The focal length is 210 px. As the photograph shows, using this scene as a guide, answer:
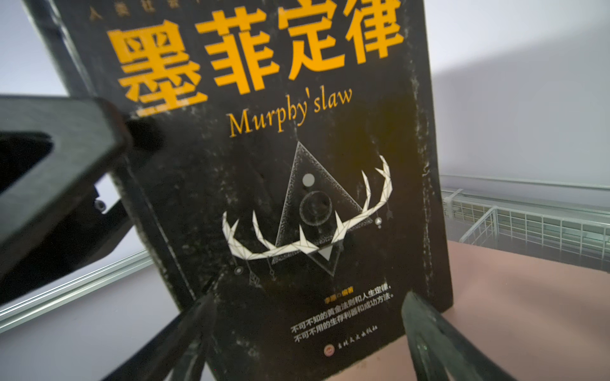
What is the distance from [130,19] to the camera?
0.080 meters

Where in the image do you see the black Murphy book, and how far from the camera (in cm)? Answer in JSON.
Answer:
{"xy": [264, 184], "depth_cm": 10.2}

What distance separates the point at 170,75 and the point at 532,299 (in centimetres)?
23.0

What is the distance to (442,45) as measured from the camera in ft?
0.921

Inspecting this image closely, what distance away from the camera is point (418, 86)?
11.4 cm

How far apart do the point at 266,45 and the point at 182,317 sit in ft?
0.361

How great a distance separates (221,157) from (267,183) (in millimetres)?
23

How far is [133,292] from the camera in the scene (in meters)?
0.460

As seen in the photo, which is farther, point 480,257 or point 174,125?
point 480,257

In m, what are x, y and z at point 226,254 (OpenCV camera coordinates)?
(-0.038, 0.031, 0.101)

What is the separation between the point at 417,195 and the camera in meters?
0.123

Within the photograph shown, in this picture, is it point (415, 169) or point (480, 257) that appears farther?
point (480, 257)

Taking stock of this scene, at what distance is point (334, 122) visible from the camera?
106mm

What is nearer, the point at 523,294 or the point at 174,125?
the point at 174,125

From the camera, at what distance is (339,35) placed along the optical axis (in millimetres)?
101

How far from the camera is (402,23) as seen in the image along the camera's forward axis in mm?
107

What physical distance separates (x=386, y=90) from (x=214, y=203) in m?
0.099

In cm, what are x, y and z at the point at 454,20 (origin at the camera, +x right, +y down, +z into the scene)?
(18.0, -18.8, 26.1)
